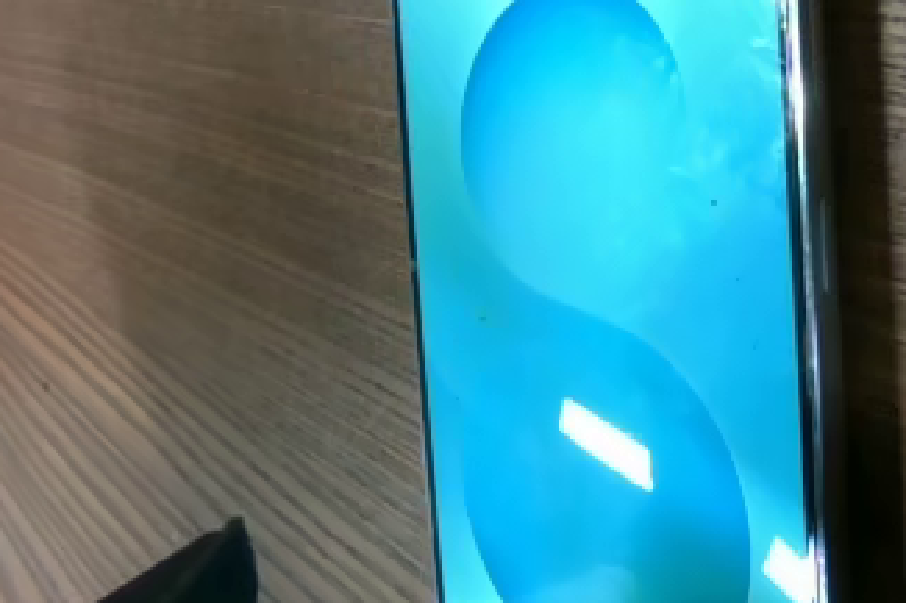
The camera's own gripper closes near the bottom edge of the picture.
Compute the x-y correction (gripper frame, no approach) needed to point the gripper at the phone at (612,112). Move the gripper 0.3 centimeters to the right and 4.0 centimeters up.
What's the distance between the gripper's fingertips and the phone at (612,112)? That's about 5.3 centimeters.
